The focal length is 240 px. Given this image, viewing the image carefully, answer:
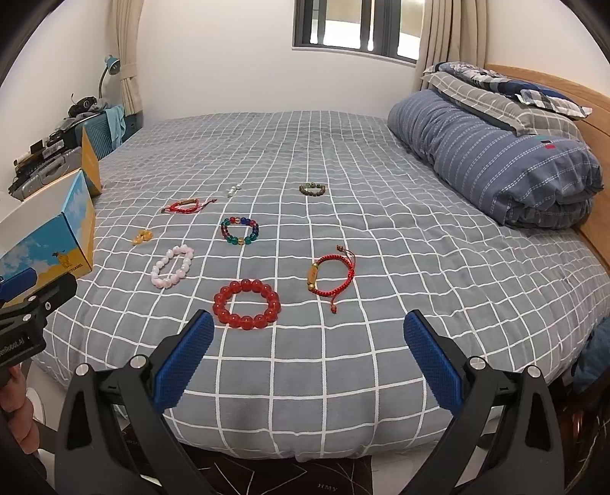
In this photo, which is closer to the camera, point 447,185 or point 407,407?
point 407,407

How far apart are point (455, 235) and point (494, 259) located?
8.9 centimetres

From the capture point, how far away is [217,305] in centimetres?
23.5

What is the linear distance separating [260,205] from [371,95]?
1095 millimetres

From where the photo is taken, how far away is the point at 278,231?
13.89 inches

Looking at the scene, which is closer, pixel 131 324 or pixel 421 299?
pixel 131 324

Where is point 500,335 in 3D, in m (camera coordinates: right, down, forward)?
(0.238, 0.111, 0.211)

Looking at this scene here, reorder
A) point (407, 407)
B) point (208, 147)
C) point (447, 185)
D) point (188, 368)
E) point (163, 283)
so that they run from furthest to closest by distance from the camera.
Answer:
point (208, 147), point (447, 185), point (163, 283), point (407, 407), point (188, 368)

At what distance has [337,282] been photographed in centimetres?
28.6

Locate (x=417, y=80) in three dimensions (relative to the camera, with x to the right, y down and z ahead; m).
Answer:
(0.572, -0.908, 0.935)

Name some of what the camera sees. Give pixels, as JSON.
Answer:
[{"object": "red cord bracelet", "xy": [331, 277]}, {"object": "red bead bracelet", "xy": [246, 304]}, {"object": "multicolour bead bracelet", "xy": [239, 230]}, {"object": "rolled blue striped duvet", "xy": [507, 168]}, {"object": "dark green bracelet", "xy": [313, 189]}]

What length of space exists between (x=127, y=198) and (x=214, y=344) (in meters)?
0.481

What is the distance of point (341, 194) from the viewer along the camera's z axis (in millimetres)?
476

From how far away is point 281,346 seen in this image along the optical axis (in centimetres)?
20.9

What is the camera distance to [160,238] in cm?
32.3

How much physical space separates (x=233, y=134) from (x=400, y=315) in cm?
98.3

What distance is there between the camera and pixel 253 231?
13.59 inches

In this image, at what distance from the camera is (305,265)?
0.998 feet
